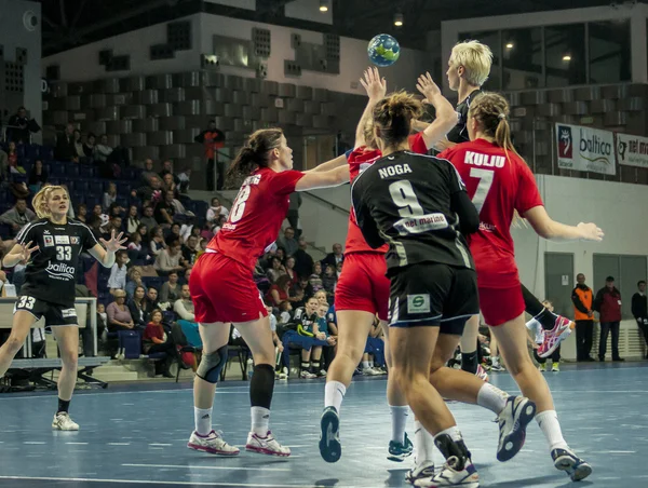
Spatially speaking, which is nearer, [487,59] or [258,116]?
[487,59]

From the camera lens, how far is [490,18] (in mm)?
35094

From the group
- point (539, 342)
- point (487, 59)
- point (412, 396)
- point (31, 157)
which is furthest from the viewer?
point (31, 157)

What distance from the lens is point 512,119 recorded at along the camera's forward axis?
105ft

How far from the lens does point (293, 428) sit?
364 inches

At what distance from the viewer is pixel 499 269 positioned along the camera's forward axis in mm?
5961

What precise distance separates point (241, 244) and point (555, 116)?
27.6 meters

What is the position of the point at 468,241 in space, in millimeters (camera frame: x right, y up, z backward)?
(783, 15, -6047)

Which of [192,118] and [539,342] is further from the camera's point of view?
[192,118]

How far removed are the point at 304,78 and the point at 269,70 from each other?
1.30 m

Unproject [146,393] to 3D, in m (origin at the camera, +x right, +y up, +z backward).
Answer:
(-2.36, -1.98, -14.78)

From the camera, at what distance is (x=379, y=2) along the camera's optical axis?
34.4 meters

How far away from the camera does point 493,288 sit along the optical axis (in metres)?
5.94

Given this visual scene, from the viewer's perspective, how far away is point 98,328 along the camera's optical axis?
1848 cm

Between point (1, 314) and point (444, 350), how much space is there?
11354 millimetres

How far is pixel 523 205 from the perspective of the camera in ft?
19.8

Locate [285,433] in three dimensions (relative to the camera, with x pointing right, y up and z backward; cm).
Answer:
(-30, -149, -877)

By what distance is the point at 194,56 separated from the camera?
99.4 feet

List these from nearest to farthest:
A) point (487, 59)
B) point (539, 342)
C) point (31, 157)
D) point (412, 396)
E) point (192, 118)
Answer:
point (412, 396)
point (487, 59)
point (539, 342)
point (31, 157)
point (192, 118)

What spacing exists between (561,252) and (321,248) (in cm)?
570

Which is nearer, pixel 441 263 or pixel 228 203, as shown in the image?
pixel 441 263

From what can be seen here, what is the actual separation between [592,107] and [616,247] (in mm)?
6924

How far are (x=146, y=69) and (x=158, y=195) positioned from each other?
807 centimetres
